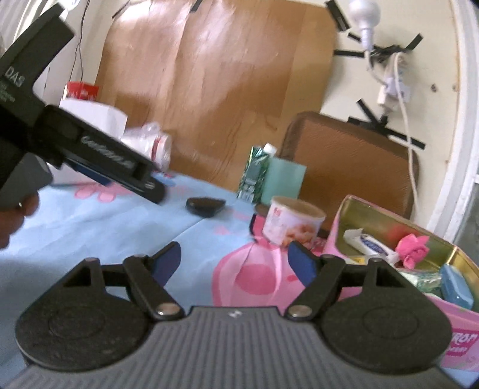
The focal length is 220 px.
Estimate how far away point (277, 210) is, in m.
0.276
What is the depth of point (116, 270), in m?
0.075
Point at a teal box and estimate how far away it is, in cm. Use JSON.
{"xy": [284, 179], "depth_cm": 41.5}
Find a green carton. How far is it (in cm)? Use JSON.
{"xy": [254, 170], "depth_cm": 43.2}
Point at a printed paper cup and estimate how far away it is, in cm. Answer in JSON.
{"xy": [292, 223], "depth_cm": 26.5}
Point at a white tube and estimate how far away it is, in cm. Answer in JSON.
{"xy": [368, 244], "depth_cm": 29.3}
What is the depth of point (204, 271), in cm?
18.7
